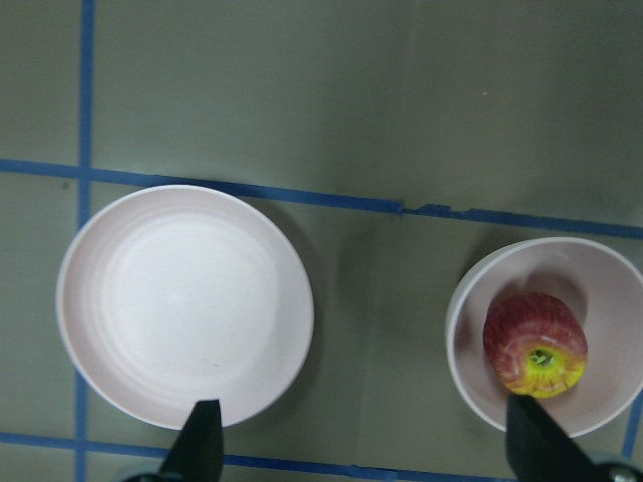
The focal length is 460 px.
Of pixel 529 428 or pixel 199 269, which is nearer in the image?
pixel 529 428

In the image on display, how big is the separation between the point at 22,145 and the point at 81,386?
209 mm

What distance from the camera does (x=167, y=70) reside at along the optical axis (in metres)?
0.363

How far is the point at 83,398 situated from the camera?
40.6cm

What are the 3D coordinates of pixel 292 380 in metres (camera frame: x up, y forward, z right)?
(-0.113, 0.375, -0.027)

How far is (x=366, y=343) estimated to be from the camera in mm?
398

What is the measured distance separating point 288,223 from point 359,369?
14.0 cm

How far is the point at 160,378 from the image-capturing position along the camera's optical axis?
1.296ft

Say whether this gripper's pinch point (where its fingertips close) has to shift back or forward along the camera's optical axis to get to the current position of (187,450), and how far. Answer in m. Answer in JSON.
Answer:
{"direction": "back", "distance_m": 0.043}

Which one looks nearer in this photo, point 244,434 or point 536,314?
point 536,314

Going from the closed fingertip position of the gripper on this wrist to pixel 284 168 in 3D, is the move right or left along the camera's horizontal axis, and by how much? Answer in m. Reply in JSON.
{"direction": "left", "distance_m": 0.045}

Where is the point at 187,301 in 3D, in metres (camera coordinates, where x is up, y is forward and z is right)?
(-0.051, 0.388, -0.116)

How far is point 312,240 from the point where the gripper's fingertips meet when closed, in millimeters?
232

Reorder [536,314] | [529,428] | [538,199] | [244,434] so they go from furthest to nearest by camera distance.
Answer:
[244,434]
[538,199]
[536,314]
[529,428]

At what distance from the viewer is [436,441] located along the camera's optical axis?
41.4 cm

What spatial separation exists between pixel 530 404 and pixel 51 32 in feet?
1.341

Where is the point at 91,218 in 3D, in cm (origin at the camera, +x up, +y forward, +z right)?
(1.8, 38.1, -19.2)

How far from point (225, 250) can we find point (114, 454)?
0.215 metres

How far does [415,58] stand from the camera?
36.2 centimetres

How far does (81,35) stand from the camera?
358 millimetres

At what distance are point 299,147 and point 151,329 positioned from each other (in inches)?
7.76

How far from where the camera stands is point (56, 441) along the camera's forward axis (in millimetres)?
412

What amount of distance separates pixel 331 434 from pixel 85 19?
15.56 inches

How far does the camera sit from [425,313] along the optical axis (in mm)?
395

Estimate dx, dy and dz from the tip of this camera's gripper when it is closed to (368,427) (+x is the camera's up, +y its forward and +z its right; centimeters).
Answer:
(-10.7, 25.0, 2.6)

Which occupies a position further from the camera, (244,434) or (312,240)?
(244,434)

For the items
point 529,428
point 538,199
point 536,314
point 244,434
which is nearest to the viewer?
point 529,428
